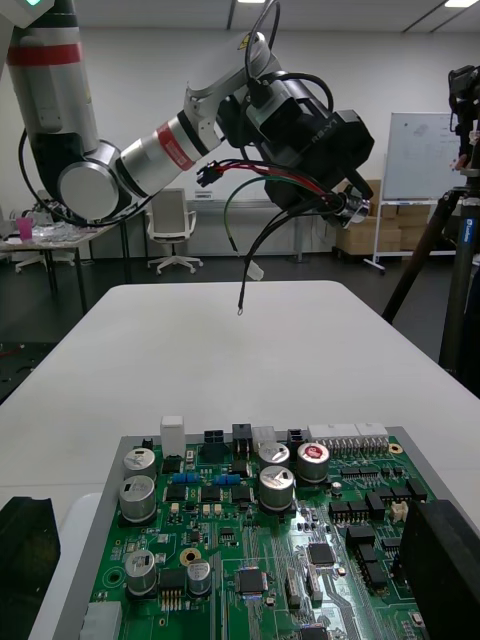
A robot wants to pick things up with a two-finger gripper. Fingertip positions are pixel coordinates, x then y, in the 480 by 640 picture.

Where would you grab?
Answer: [[140, 623], [167, 544]]

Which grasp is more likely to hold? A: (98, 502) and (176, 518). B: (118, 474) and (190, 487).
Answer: A

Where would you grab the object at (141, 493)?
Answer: [[95, 523], [180, 497]]

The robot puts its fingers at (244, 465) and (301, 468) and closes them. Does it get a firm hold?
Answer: No

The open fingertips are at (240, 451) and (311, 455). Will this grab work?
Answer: No

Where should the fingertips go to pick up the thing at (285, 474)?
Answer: [[271, 440], [280, 537]]

